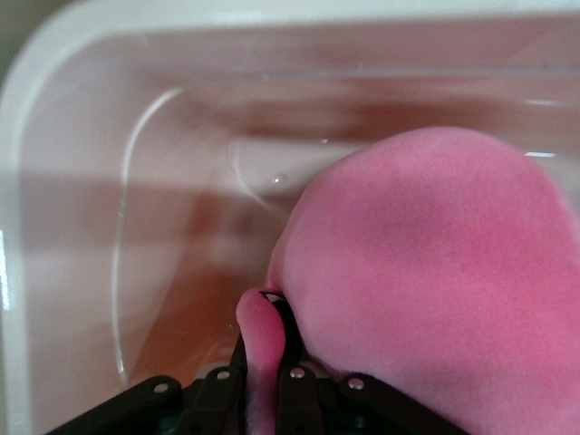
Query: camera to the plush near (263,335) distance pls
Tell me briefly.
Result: The depth is 4.9 inches.
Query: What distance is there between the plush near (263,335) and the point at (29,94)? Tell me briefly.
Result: Approximately 4.3 inches.
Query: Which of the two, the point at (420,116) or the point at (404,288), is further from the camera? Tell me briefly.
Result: The point at (420,116) is more distant.
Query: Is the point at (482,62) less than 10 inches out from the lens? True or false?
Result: true
